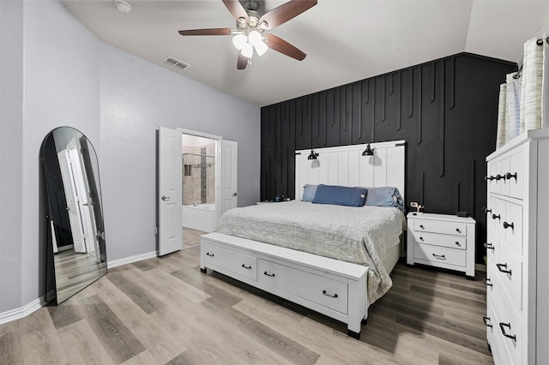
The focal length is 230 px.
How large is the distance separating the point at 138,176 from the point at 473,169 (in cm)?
443

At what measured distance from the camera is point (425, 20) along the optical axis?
2.39m

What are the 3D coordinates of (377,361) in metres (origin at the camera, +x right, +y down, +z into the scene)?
(0.63, 1.11, 1.45)

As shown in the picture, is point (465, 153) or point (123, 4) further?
point (465, 153)

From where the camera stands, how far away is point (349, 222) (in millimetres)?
2115

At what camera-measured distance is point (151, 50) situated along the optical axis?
3047 millimetres

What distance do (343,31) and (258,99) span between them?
2.53 meters

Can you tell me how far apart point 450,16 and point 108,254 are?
4.65m

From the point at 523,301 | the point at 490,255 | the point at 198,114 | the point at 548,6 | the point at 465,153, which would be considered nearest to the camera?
the point at 523,301

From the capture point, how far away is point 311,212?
2.75 metres

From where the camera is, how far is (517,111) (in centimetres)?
140

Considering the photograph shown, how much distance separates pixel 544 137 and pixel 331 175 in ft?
10.8

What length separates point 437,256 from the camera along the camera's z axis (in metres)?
2.80

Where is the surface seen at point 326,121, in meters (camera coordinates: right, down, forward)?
(0.96, -1.13, 4.32)

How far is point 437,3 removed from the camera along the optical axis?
2160 millimetres

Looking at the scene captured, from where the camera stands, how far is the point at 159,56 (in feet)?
10.5

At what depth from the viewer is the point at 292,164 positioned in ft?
15.7

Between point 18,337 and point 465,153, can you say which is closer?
point 18,337

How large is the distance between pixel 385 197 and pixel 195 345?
284 centimetres

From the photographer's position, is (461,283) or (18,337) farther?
(461,283)

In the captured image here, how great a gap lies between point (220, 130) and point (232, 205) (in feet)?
4.79

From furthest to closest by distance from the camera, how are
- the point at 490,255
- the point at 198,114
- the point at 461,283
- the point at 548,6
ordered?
the point at 198,114
the point at 461,283
the point at 548,6
the point at 490,255

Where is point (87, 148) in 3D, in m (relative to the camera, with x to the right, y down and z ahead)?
(-2.10, -0.38, 2.62)
